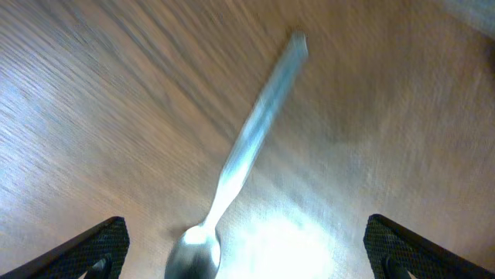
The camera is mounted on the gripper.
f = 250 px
Operator: For alignment with the spoon, how should the TCP move sideways and vertically in the tool frame?
[A] right: 3 cm / up: 5 cm [B] left: 3 cm / down: 5 cm [C] left: 3 cm / up: 5 cm [D] right: 3 cm / down: 5 cm
Robot: B
Operator: Tell me how much farther the gripper must advance to line up with the spoon. Measure in centimeters. Round it.
Robot: 2 cm
